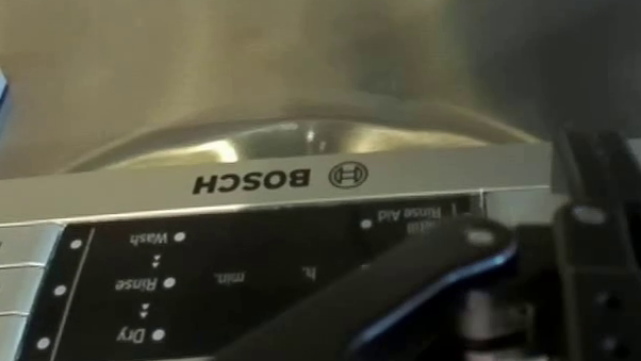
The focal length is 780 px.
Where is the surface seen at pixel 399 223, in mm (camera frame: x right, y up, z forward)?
(23, -12, 220)

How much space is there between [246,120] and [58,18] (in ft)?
0.461

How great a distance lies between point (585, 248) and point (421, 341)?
28 millimetres

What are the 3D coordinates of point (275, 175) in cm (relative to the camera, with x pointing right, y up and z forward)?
(-1.3, 0.2, 24.0)

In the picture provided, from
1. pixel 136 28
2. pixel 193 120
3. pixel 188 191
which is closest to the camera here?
pixel 188 191

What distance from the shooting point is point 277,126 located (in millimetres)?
288

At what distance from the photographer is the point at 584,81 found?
0.294 metres

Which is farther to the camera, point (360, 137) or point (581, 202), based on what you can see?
point (360, 137)

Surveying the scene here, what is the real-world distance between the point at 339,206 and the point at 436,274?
0.386ft

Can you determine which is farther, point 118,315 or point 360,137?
point 360,137

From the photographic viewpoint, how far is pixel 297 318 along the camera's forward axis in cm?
10.4

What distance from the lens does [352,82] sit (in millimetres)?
308

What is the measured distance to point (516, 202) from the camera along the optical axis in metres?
0.218

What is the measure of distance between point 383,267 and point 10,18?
12.77 inches

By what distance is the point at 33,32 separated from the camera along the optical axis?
37.3 centimetres

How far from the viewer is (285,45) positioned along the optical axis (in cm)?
33.8

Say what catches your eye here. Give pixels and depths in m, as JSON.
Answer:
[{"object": "black display", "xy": [204, 274], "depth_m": 0.219}]

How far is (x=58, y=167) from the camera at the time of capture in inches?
11.21
